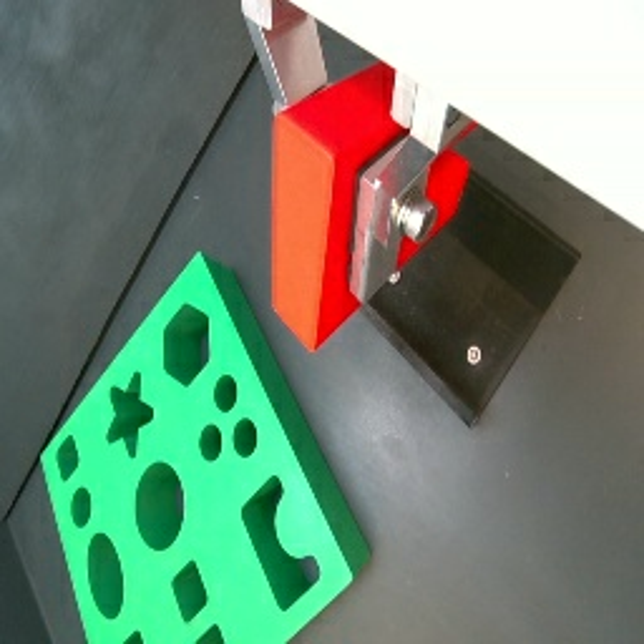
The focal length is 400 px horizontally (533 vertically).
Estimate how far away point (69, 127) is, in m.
0.371
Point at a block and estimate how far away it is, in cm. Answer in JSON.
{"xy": [192, 496], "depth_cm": 31.1}
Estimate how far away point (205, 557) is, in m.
0.300
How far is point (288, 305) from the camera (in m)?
0.150
